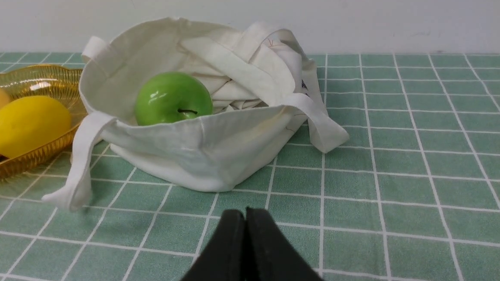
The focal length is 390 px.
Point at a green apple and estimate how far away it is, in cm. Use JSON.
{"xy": [174, 98], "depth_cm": 39.0}
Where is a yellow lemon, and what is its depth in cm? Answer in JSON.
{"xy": [27, 124], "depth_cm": 40.5}
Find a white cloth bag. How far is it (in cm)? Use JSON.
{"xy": [207, 151], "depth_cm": 31.3}
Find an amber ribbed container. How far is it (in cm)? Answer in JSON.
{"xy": [29, 75], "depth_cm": 56.1}
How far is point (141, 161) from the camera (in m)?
0.381
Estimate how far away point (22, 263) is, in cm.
32.8
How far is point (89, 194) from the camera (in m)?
0.383
